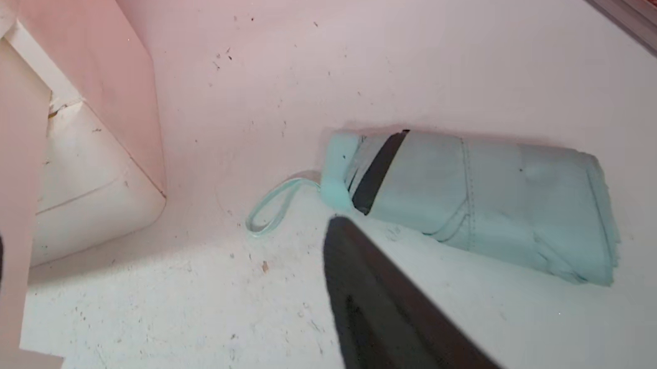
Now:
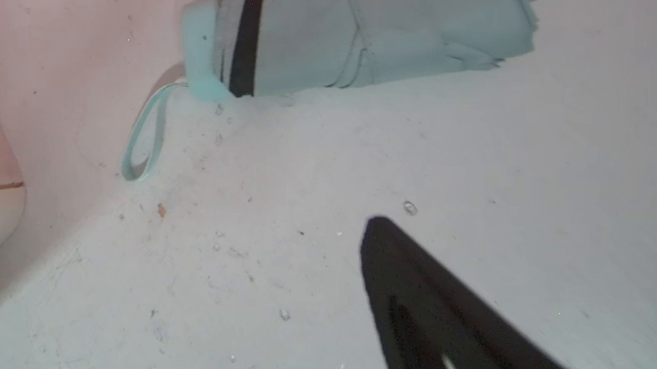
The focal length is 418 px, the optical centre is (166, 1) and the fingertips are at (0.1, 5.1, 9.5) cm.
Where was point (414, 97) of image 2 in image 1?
[501, 282]
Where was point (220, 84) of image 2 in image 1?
[346, 192]
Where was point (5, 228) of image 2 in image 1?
[145, 220]
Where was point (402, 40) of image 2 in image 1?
[500, 222]
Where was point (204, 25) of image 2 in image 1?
[346, 148]
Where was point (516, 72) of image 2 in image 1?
[592, 295]
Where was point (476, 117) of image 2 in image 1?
[553, 322]
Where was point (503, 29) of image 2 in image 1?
[587, 253]
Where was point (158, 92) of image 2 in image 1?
[292, 181]
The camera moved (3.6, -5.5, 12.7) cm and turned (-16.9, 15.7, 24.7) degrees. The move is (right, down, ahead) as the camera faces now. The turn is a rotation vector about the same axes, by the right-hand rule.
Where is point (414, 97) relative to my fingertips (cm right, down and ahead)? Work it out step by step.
Match in image 1: (501, 282)
Lens distortion: small, but non-square pixels can throw off triangulation
Depth by eye ≈ 21.2 cm
Right of the camera ≈ 12.6 cm
Down from the camera ≈ 4.6 cm
Offset = (right, down, depth) − fingertips = (12.6, 4.6, 21.2) − (0.1, 5.1, 9.5) = (12.5, -0.5, 11.7) cm
Between the fingers? no
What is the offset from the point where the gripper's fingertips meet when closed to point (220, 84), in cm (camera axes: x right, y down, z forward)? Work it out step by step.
Match in image 1: (346, 192)
Lens distortion: small, but non-square pixels can throw off triangulation
Depth by eye ≈ 23.2 cm
Right of the camera ≈ 3.0 cm
Down from the camera ≈ 4.3 cm
Offset = (right, down, depth) − fingertips = (3.0, 4.3, 23.2) − (0.1, 5.1, 9.5) = (2.9, -0.8, 13.7) cm
Between the fingers? no
